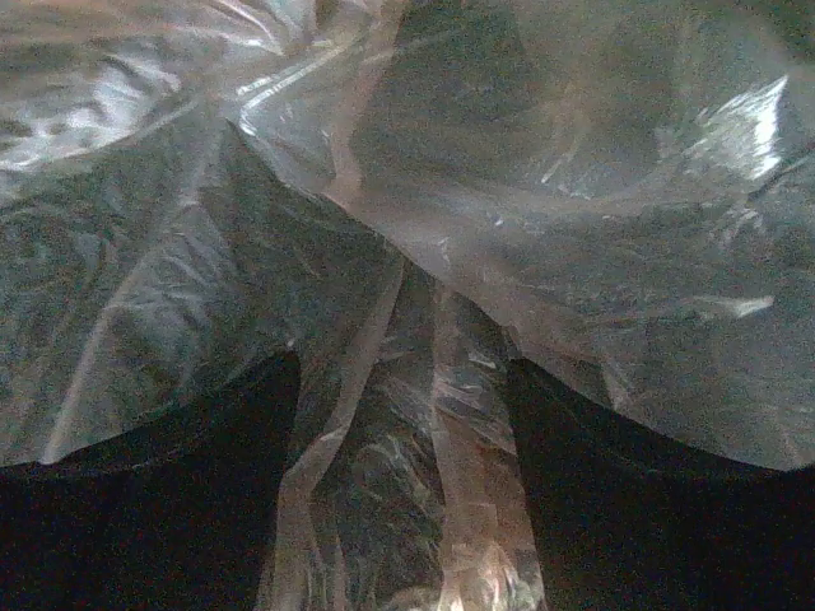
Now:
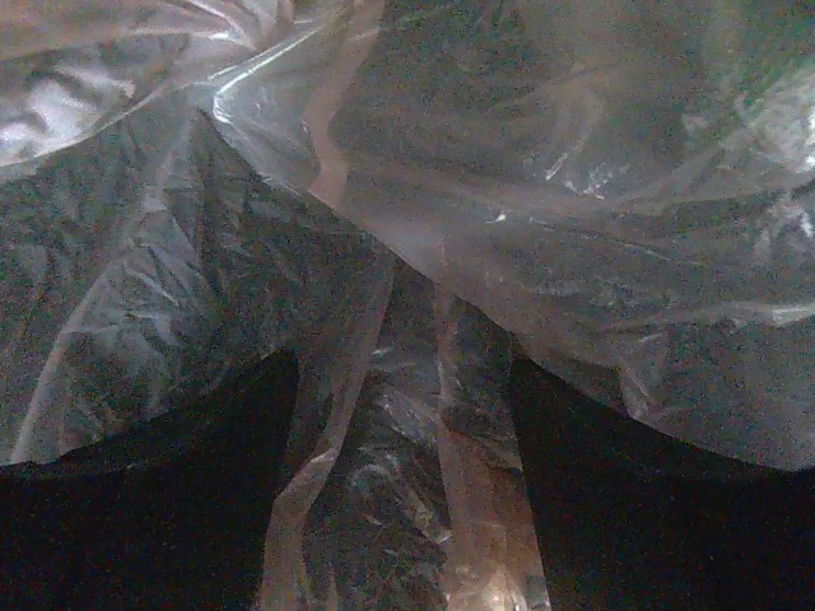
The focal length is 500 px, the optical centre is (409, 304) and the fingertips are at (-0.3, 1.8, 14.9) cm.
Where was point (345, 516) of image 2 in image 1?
[351, 490]
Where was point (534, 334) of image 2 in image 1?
[525, 327]
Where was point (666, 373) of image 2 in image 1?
[643, 362]
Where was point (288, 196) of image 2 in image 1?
[306, 199]
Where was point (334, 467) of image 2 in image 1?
[342, 444]
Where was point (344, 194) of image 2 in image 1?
[358, 198]
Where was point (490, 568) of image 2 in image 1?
[484, 544]
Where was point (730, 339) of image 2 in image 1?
[698, 330]
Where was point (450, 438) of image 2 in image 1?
[443, 422]
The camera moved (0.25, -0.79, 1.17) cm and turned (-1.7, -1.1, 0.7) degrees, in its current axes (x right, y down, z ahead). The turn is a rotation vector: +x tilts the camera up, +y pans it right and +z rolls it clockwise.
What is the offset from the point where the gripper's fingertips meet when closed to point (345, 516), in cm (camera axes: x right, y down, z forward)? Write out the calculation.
Match in image 1: (351, 490)
Lens distortion: small
With the camera's turn undone = (351, 490) rotated by (1.7, 1.1, -0.7) degrees = (363, 474)
Parallax in y = 474 - 516 = -42 px
Pixels from centre = 474 - 304 = 170 px
Depth = (focal length * move down - pixels from centre * move ahead) / parallax = (500 * (-0.79) - 170 * 1.17) / (-42) = (-395 - 198.9) / (-42) = -593.9 / (-42) = 14.1 cm
Right of the camera = (x - centre x) * depth / focal length = (345 - 409) * 14.1 / 500 = -1.8 cm
Down from the camera = (y - centre y) * depth / focal length = (516 - 304) * 14.1 / 500 = 6.0 cm
From the fingertips = (right, down, depth) - fingertips = (-1.8, 6.0, 14.1) - (-0.3, 1.8, 14.9) = (-1.5, 4.2, -0.8) cm
Would the fingertips close on that exact spot? no
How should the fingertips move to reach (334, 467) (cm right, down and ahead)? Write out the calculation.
Match in image 1: (342, 444)
Lens distortion: small
With the camera's turn undone = (342, 444) rotated by (1.7, 1.1, -0.7) degrees = (354, 429)
Parallax in y = 429 - 467 = -38 px
Pixels from centre = 429 - 304 = 125 px
Depth = (focal length * move down - pixels from centre * move ahead) / parallax = (500 * (-0.79) - 125 * 1.17) / (-38) = (-395 - 146.25) / (-38) = -541.25 / (-38) = 14.2 cm
Right of the camera = (x - centre x) * depth / focal length = (334 - 409) * 14.2 / 500 = -2.1 cm
Down from the camera = (y - centre y) * depth / focal length = (467 - 304) * 14.2 / 500 = 4.6 cm
From the fingertips = (right, down, depth) - fingertips = (-2.1, 4.6, 14.2) - (-0.3, 1.8, 14.9) = (-1.8, 2.8, -0.7) cm
Would the fingertips close on that exact spot? maybe
